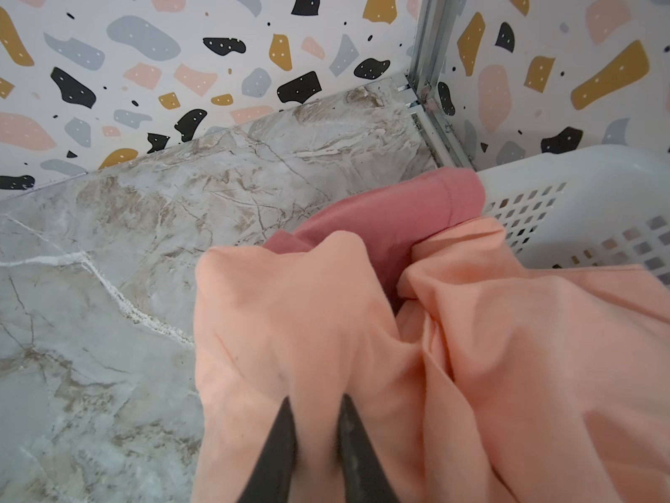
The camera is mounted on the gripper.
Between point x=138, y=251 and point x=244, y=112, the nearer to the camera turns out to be point x=138, y=251.
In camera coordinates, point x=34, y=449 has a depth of 9.2 inches.
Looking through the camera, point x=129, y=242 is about 11.9 inches away.
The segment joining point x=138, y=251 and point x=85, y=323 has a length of 3.3 inches.
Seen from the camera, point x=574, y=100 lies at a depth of 9.3 inches.
